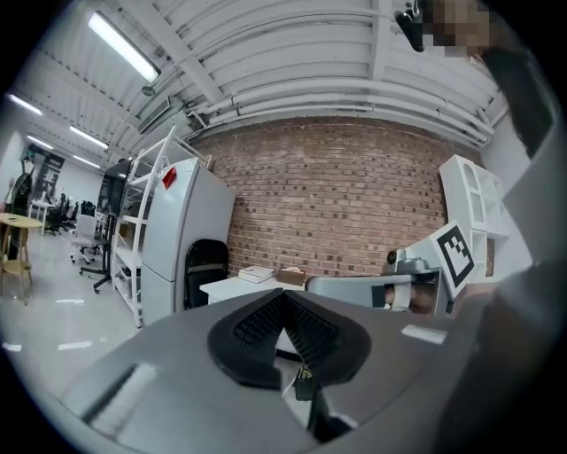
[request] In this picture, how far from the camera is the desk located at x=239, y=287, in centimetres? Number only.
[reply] 76
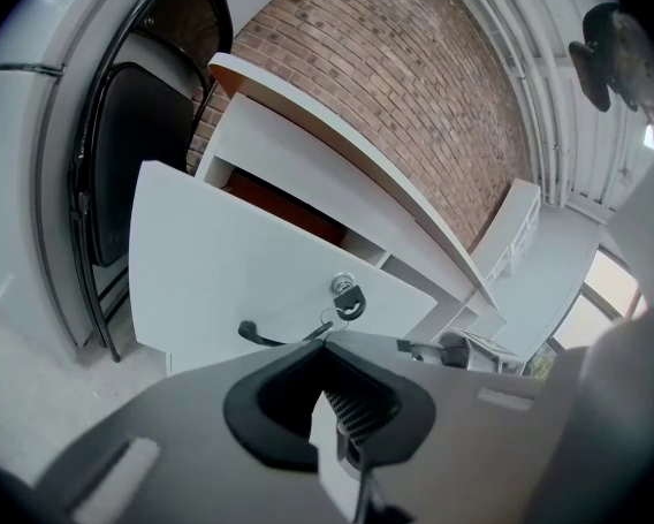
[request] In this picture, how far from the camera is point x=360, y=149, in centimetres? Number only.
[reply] 16
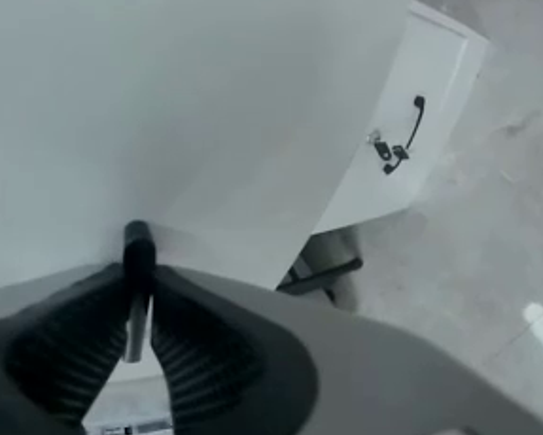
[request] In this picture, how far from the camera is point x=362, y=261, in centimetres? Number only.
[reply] 73
